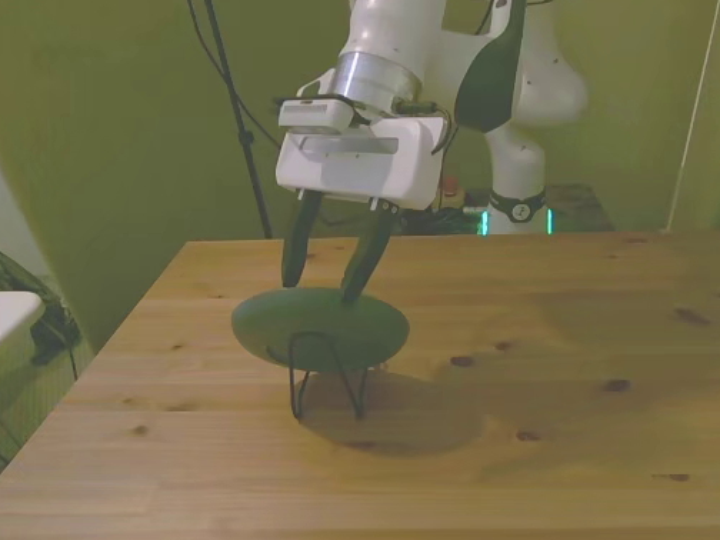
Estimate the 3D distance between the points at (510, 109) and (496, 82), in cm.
3.8
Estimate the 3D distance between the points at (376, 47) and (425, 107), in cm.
7.4
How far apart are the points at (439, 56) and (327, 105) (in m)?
0.135
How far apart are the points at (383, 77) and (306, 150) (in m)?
0.115
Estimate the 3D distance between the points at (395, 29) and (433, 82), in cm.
8.9
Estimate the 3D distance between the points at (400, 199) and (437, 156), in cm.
5.1
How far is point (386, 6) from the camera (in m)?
0.509
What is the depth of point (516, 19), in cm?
61.7
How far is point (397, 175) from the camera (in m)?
0.480
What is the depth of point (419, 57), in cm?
53.0
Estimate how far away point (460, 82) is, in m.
0.583
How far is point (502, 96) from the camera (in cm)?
58.5
